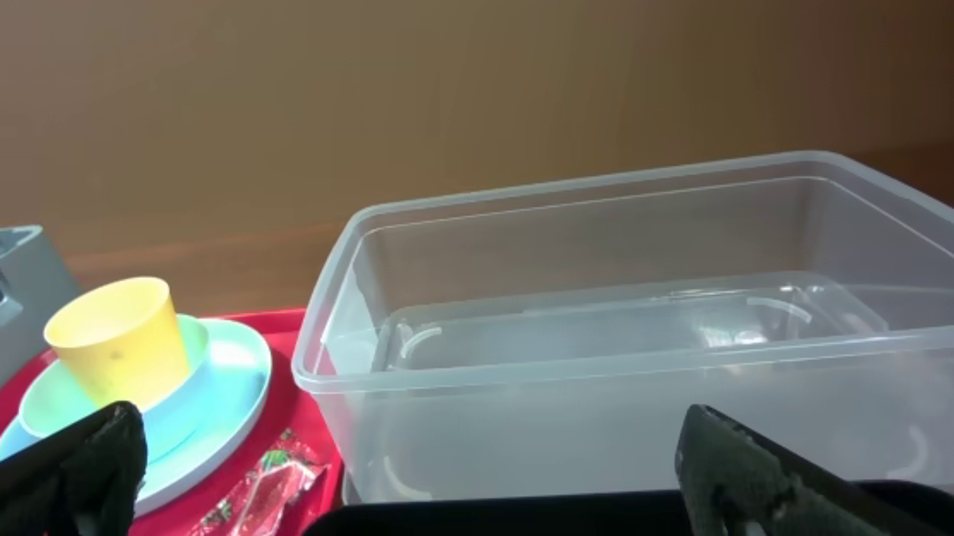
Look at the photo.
What is the distance between the camera and the cup @ 110,333 (centimetres)? Answer in a sentence. Answer: That's 33.4 cm.
Along the tool's pointing axis, how far past the tip is the bowl @ 57,404 (centimetres)? Tell me briefly. Answer: Still 21.2 cm.
How far apart sideways are the gripper tips and the cup @ 110,333, and in what direction (centimetres)? Tell me briefly. Answer: Should be 18.3 cm left.
The bowl @ 57,404 is to the right of the end effector, true? True or false? Answer: false
